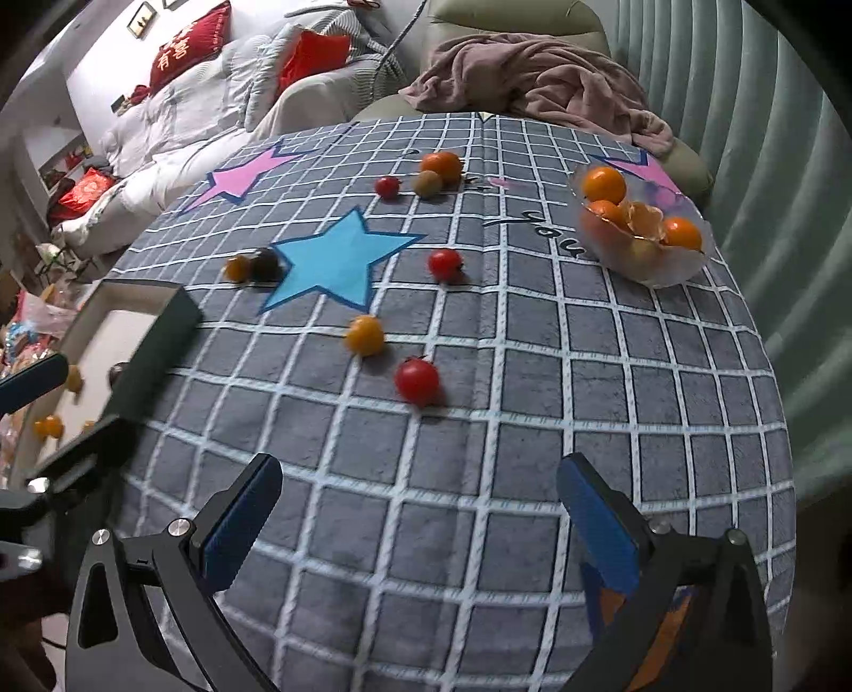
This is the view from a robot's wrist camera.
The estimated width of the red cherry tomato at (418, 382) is 0.9 in.
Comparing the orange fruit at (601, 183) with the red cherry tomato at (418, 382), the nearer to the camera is the red cherry tomato.
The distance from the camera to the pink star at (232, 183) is 14.9 in.
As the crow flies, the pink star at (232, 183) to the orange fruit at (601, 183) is 18.7 in.
